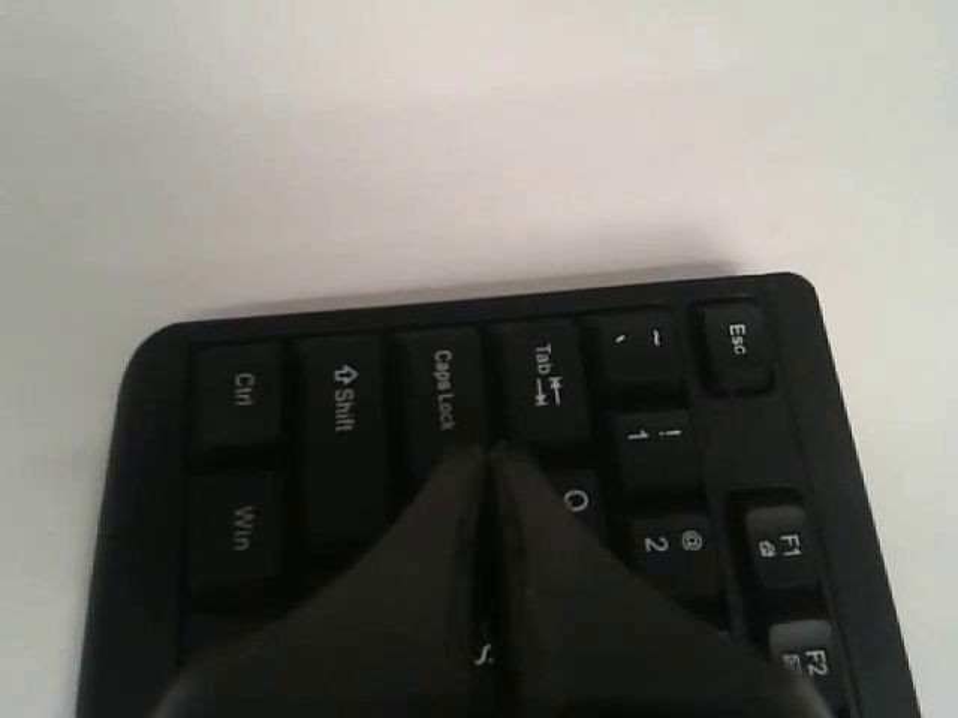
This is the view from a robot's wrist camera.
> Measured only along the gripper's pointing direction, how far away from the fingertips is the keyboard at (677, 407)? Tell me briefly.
Close to 2.3 centimetres.
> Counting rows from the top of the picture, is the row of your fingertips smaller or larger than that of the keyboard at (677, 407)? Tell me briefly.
The row number is larger for the fingertips.
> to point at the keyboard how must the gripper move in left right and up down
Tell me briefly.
Translate 3.6 centimetres to the right and 1.2 centimetres up.
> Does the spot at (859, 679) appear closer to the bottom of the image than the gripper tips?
Yes.
